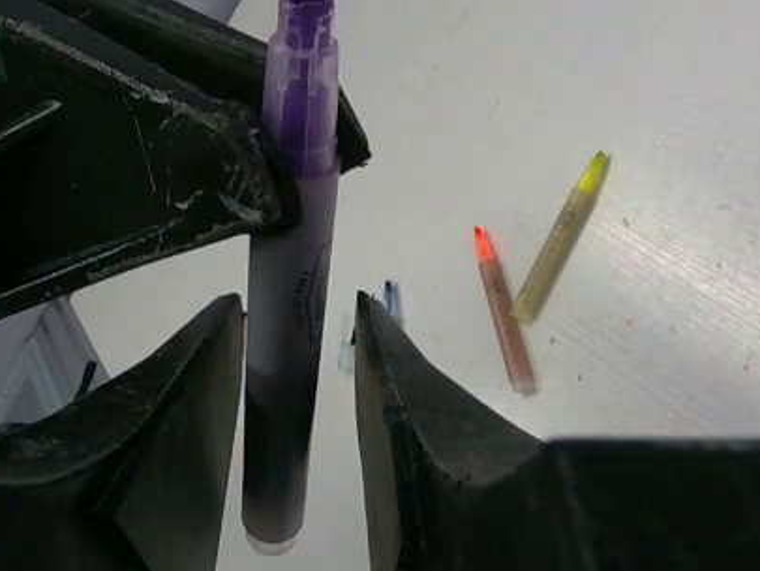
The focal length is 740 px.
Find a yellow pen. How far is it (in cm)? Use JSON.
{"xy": [580, 201], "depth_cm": 42.2}
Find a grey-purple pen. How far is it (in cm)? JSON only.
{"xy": [289, 262], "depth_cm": 9.5}
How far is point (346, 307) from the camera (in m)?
0.523
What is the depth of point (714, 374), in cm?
34.6
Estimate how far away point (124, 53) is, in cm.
9.6
